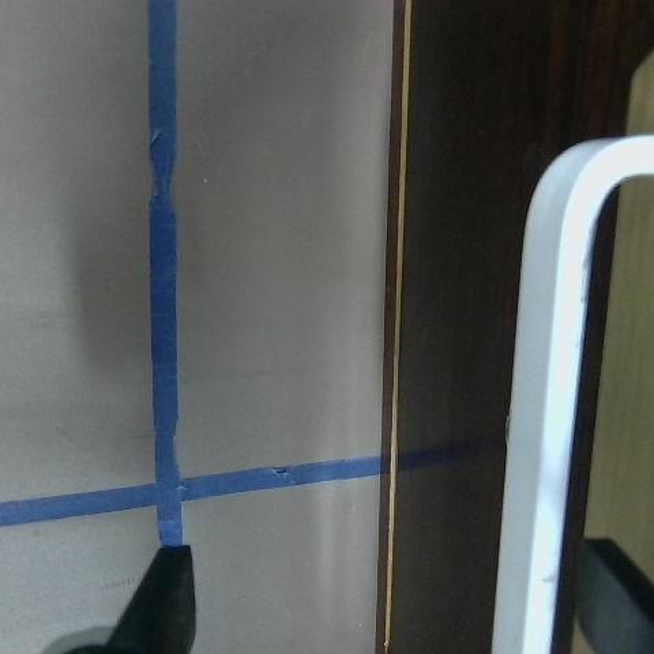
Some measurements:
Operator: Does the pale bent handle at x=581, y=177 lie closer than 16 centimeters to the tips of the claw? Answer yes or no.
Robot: yes
